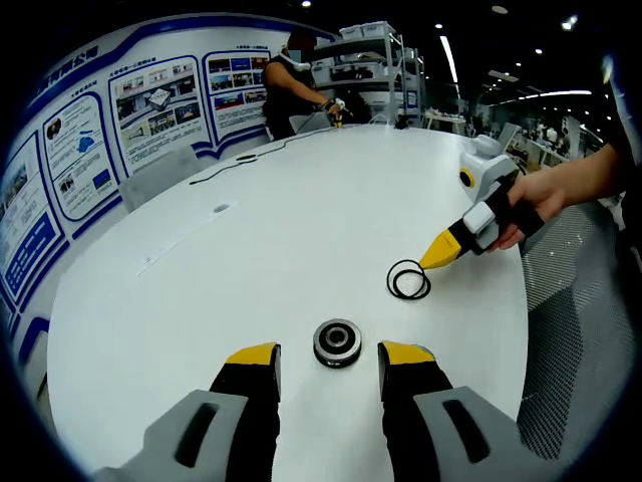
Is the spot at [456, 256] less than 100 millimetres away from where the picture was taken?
No
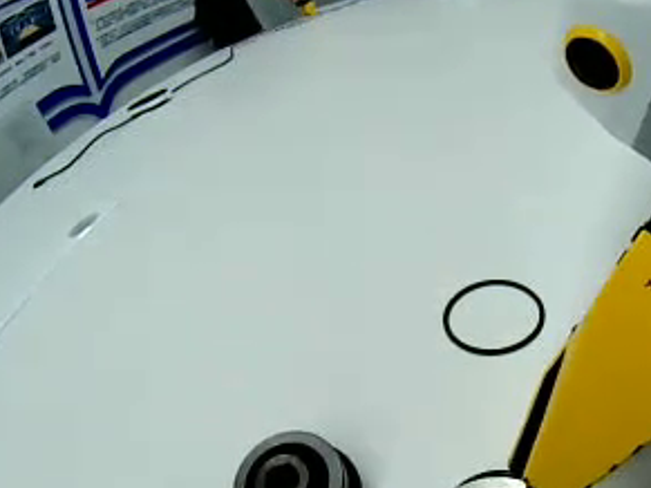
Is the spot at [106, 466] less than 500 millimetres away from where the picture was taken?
Yes
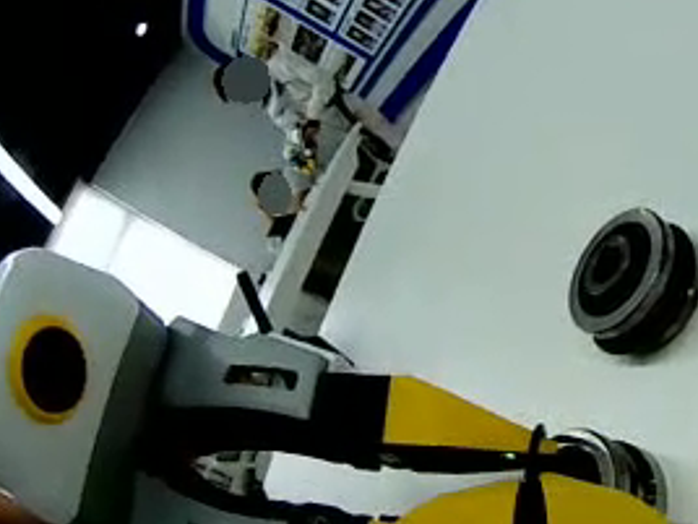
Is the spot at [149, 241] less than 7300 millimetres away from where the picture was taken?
Yes
